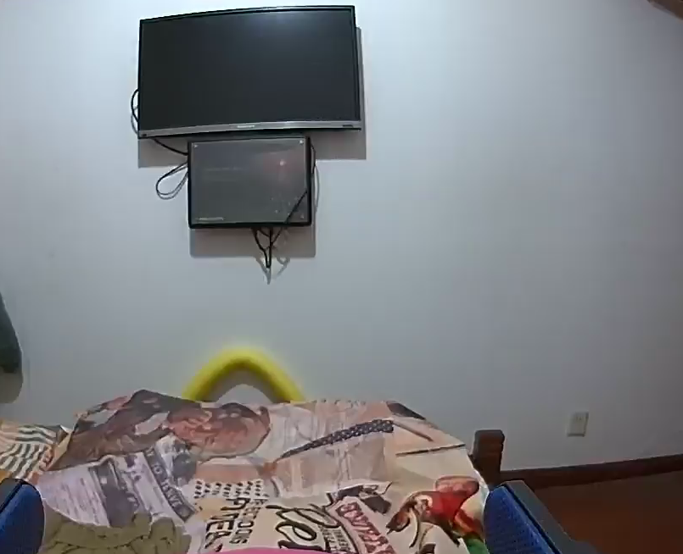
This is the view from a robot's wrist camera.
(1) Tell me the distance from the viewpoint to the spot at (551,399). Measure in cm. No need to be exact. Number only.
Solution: 183
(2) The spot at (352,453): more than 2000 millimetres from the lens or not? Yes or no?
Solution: No
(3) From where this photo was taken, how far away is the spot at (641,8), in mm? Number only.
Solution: 1739
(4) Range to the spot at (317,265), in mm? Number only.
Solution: 1736
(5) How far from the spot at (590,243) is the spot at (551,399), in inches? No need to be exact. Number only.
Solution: 23
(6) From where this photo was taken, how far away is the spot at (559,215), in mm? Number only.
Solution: 1778
